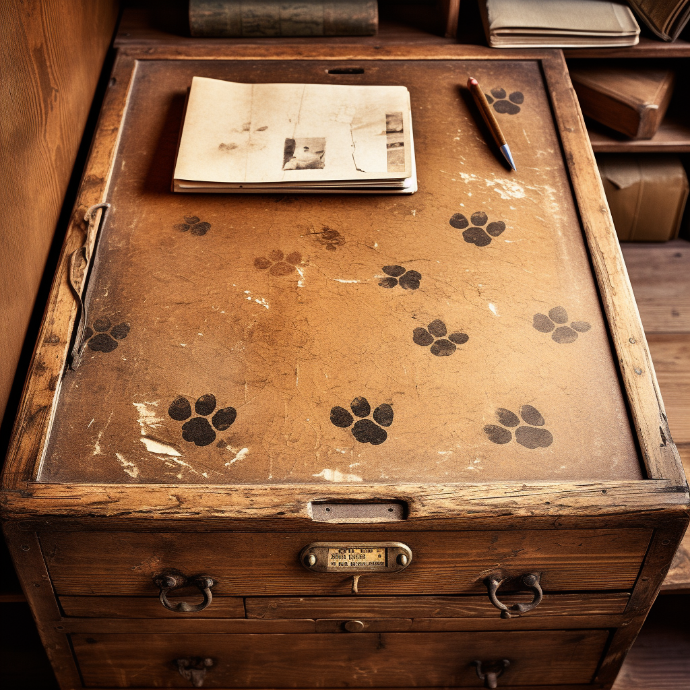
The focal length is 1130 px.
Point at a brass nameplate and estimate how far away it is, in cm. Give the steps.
Pixel: (356, 556)
Edge pixels: (299, 556), (411, 556)
Size in the image = 411 - 299 = 112 px
Actual size ~ 9.5 cm
Depth = focal length * actual size / size in the image = 1130 * 9.5 / 112 = 95.8 cm
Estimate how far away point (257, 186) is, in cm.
109.7
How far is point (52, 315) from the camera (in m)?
1.01
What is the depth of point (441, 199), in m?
1.10
